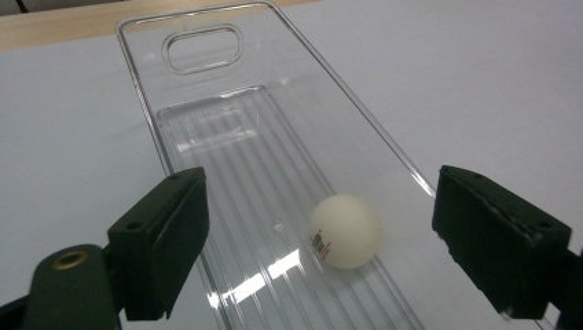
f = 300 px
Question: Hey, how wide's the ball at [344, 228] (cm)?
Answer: Probably around 3.6 cm.

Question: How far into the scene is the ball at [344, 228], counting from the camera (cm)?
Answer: Somewhere near 15.0 cm.

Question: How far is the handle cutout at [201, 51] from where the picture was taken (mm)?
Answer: 272 mm.

